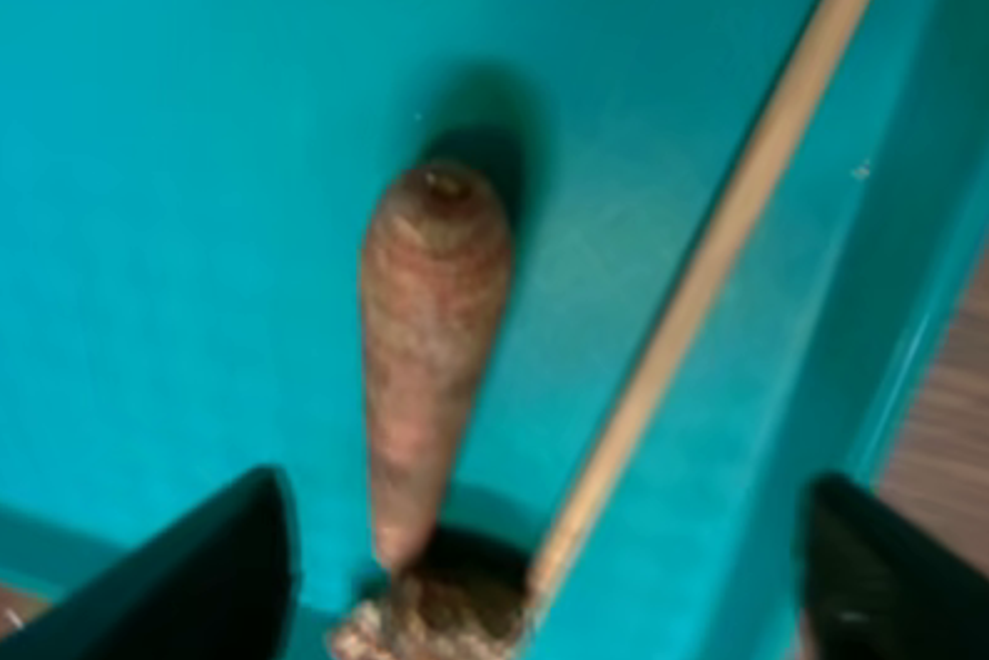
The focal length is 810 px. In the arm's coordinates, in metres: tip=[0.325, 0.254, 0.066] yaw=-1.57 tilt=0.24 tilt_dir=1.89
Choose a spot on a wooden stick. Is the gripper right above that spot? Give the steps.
Wooden stick: at (825, 41)
Spot straight below the gripper: (625, 240)
Gap right in the picture ~ 0.029 m
Gap up in the picture ~ 0.040 m
Picture right, in the arm's axes = (cos(yaw), sin(yaw)) = (cos(-1.57), sin(-1.57)) = (0.001, -1.000)
Picture up, in the arm's axes = (-sin(yaw), cos(yaw)) = (1.000, 0.001)
Move = gap right * picture right + gap up * picture up = 0.029 * (0.001, -1.000) + 0.040 * (1.000, 0.001) = (0.040, -0.029) m
Goal = tip + move = (0.325, 0.254) + (0.040, -0.029) = (0.365, 0.225) m
Distance to move = sqrt(0.040**2 + (-0.029)**2) = 0.049 m
Lined up (within 0.02 m)? 0.049 >= 0.02, so no
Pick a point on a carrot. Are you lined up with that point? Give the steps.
Carrot: at (437, 245)
Spot straight below the gripper: (625, 240)
Gap right in the picture ~ -0.026 m
Gap up in the picture ~ 0.011 m
Picture right, in the arm's axes = (cos(yaw), sin(yaw)) = (cos(-1.57), sin(-1.57)) = (0.001, -1.000)
Picture up, in the arm's axes = (-sin(yaw), cos(yaw)) = (1.000, 0.001)
Move = gap right * picture right + gap up * picture up = -0.026 * (0.001, -1.000) + 0.011 * (1.000, 0.001) = (0.011, 0.026) m
Goal = tip + move = (0.325, 0.254) + (0.011, 0.026) = (0.336, 0.280) m
Distance to move = sqrt(0.011**2 + 0.026**2) = 0.028 m
Lined up (within 0.02 m)? 0.028 >= 0.02, so no
